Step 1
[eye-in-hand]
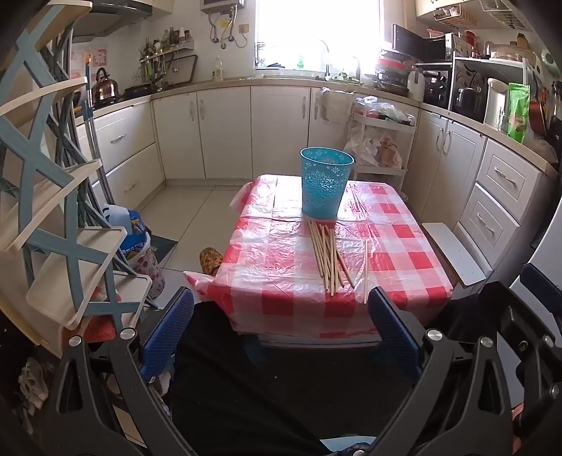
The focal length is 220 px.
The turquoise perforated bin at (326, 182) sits forty-eight centimetres from the camera.
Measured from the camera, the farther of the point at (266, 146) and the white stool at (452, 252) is the point at (266, 146).
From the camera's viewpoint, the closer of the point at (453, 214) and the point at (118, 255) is the point at (118, 255).
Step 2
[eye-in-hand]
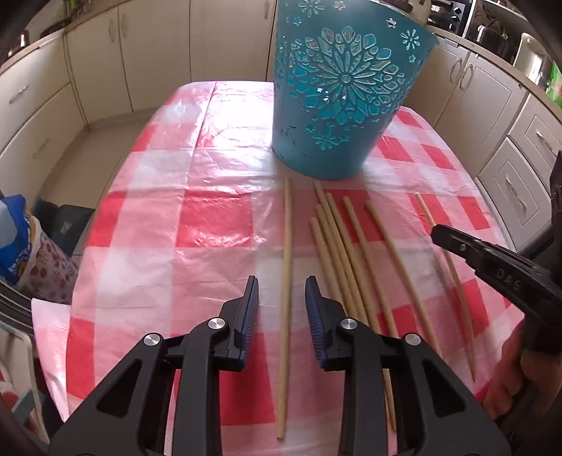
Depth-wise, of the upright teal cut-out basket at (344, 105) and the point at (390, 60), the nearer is the point at (390, 60).
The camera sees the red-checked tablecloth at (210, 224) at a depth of fifteen centimetres.
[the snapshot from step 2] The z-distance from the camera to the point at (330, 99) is thirteen centimetres.
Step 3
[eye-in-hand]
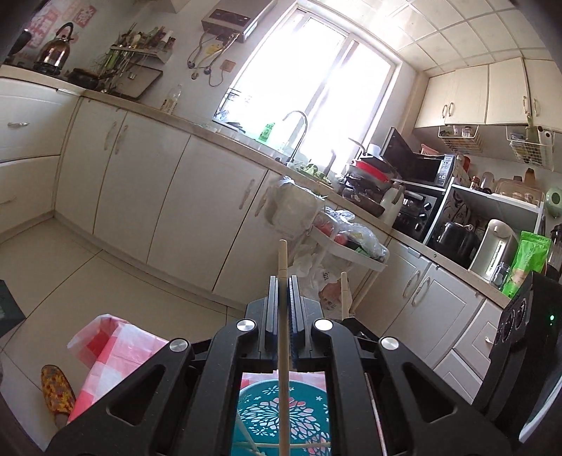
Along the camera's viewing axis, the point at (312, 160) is one hundred forty-eight centimetres out.
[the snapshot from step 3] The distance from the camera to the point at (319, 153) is one hundred forty-nine centimetres.
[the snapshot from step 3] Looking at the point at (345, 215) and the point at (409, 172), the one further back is the point at (409, 172).
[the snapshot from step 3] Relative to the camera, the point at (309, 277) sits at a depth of seventy-nine centimetres.
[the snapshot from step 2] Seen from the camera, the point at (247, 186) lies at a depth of eighteen centimetres.
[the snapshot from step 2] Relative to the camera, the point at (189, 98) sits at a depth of twenty-six centimetres.
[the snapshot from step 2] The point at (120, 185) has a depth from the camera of sixteen centimetres.
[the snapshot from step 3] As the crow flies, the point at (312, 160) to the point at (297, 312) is one hundred fifty-one centimetres.
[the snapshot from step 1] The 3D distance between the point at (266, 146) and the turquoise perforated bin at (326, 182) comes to one hundred one centimetres.
